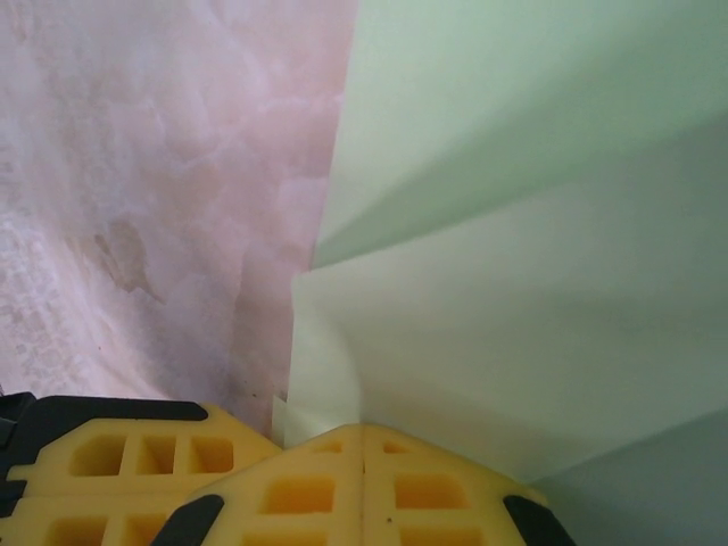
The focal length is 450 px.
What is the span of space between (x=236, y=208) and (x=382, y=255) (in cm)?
4.0

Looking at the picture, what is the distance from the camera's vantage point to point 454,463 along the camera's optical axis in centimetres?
7.3

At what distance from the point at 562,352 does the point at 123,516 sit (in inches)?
3.32

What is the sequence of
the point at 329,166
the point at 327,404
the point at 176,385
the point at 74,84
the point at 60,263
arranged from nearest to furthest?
the point at 329,166, the point at 327,404, the point at 74,84, the point at 176,385, the point at 60,263

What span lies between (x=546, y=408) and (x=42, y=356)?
34.3 centimetres

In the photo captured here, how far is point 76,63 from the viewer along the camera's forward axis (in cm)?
12.4

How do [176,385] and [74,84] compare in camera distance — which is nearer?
[74,84]

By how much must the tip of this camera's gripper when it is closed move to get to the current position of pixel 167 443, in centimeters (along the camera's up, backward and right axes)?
(-0.3, -1.1, -4.7)

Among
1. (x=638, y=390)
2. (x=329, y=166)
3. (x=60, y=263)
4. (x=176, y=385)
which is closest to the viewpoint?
(x=638, y=390)

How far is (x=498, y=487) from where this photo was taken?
65mm

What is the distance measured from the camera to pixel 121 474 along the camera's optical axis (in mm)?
93

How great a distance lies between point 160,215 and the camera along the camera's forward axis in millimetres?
121

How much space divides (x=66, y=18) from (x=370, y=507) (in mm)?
142

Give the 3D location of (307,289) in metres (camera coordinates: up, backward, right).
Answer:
(-0.002, -0.091, -0.012)

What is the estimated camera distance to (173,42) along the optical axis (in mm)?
93

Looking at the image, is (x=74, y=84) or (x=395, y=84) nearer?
(x=395, y=84)

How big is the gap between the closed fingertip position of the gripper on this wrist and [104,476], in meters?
0.060

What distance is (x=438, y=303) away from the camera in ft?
0.232

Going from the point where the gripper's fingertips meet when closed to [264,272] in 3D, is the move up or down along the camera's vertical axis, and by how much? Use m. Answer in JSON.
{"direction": "up", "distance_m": 0.037}

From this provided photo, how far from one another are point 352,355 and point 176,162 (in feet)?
0.208

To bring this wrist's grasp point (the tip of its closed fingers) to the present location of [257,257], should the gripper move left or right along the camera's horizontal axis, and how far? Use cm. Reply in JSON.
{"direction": "left", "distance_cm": 2.4}

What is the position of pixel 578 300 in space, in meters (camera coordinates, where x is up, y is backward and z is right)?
(-0.003, -0.057, 0.027)

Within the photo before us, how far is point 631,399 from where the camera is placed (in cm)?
5.6

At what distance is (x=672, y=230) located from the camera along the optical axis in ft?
0.156

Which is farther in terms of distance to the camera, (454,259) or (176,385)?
(176,385)

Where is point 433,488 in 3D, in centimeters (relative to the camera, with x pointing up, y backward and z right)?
(-3.4, -7.1, 1.1)
